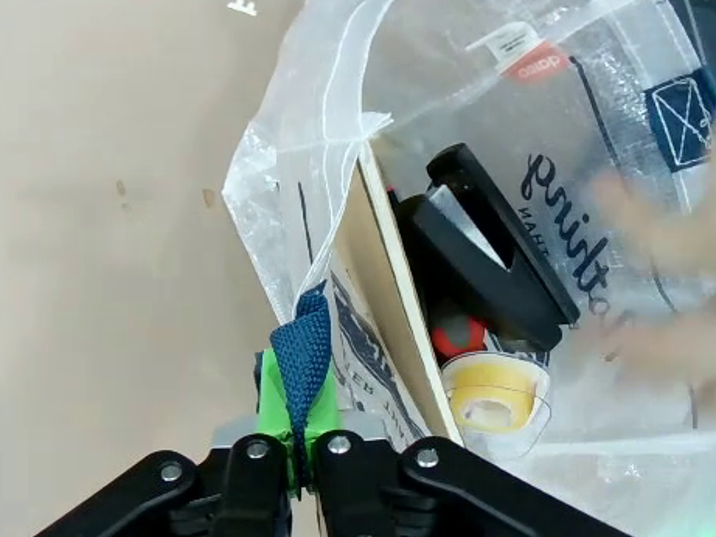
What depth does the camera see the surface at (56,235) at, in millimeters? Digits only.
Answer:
338
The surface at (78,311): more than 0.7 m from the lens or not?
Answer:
no
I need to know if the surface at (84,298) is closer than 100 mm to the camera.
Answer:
no
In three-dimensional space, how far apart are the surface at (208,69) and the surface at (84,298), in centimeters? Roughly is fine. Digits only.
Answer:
18
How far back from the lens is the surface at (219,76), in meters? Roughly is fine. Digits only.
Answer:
0.36
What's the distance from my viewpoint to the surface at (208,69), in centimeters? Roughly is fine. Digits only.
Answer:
36
